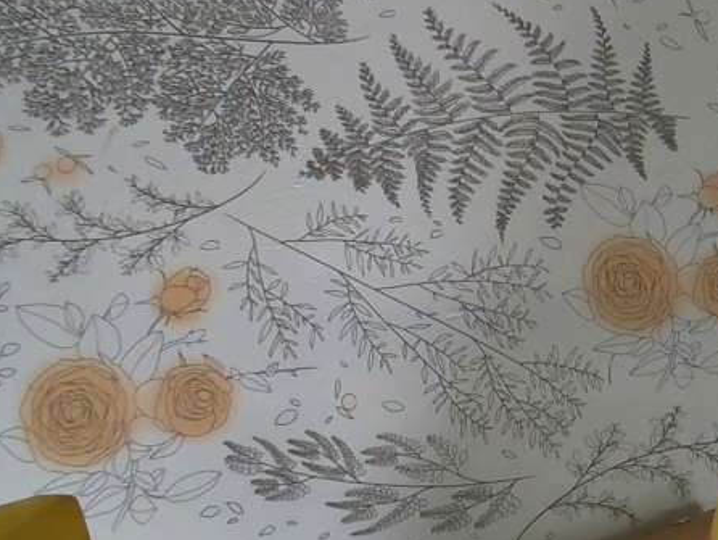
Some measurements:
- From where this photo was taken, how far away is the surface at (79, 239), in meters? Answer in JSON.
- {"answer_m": 0.24}
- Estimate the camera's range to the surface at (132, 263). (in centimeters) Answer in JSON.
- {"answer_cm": 24}
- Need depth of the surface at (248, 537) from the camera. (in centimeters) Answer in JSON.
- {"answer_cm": 22}
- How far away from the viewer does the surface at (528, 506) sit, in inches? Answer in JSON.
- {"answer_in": 9}
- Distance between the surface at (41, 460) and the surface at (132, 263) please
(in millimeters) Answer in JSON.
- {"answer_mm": 78}
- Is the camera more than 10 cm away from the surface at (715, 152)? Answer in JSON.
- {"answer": true}
